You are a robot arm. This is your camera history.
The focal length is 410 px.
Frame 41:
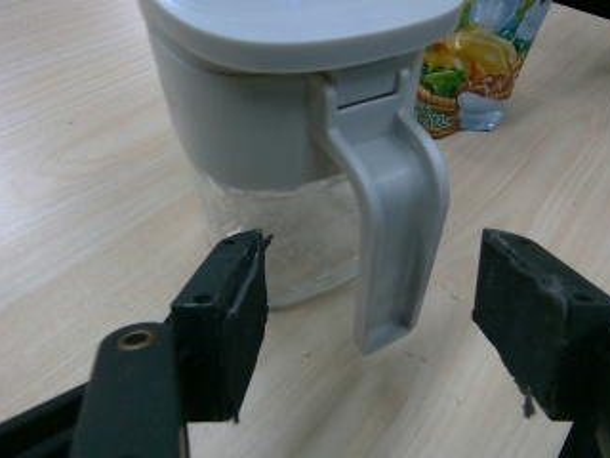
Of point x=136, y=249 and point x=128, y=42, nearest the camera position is point x=136, y=249.
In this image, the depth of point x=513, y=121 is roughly 26 cm.
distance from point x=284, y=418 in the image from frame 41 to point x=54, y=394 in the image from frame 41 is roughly 8 cm
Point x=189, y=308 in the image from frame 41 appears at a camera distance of 7 cm.
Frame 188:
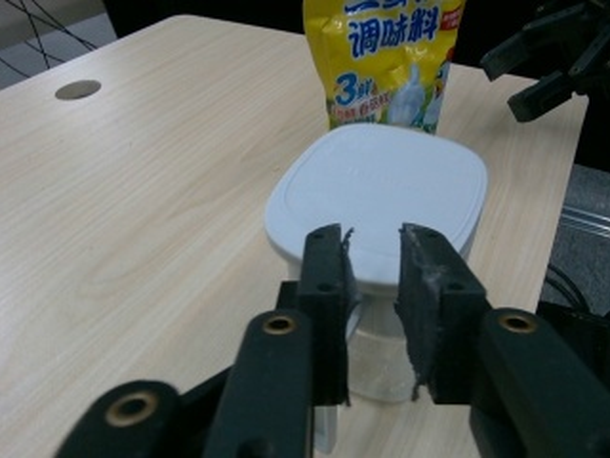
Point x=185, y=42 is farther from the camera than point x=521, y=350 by 53 cm.
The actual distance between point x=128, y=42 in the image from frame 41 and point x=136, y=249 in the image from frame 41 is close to 20 cm.
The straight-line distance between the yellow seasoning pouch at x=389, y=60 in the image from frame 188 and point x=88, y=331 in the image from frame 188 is 25 cm.
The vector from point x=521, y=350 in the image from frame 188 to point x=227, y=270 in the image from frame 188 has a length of 24 cm.
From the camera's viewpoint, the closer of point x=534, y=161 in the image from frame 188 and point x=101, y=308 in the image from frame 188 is point x=101, y=308 in the image from frame 188.
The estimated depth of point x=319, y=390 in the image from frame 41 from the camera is 15 cm.
